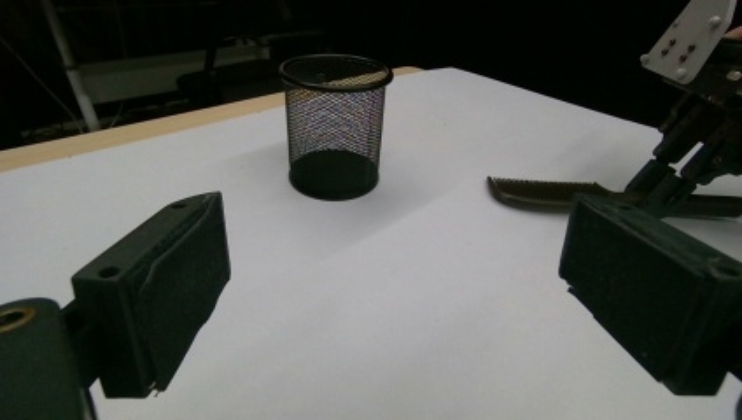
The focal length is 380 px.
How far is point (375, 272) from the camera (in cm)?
26.1
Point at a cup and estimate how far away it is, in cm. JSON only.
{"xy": [331, 132], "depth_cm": 29.0}
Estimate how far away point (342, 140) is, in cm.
29.5
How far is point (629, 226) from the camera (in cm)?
7.7
